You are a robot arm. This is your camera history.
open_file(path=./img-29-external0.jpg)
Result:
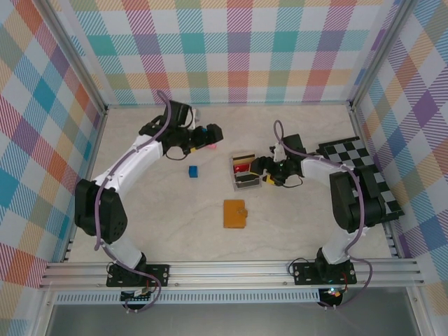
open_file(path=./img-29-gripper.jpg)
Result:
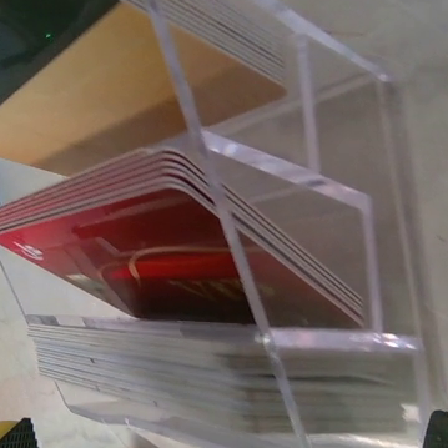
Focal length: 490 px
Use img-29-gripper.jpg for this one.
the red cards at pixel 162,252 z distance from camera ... 9.5 cm
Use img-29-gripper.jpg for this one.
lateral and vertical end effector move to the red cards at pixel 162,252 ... 1.3 cm to the left and 3.2 cm up
